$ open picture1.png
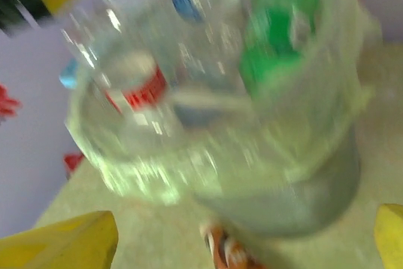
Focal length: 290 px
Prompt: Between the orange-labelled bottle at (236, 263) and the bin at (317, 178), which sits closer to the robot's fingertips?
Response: the bin

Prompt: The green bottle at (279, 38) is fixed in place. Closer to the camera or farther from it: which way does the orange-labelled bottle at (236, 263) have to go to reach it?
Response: closer

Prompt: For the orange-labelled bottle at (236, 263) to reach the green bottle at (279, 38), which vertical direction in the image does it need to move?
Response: up

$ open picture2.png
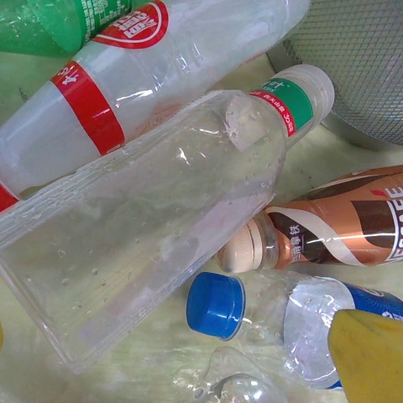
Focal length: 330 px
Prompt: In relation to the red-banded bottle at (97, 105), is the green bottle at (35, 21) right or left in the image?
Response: left

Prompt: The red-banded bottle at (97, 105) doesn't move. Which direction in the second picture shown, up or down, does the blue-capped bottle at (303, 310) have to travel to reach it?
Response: up

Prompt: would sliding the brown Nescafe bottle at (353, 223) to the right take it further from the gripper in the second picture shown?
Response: yep

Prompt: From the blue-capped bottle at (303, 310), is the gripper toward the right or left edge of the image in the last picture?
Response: left

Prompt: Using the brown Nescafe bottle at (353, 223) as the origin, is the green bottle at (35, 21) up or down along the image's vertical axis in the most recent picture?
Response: up

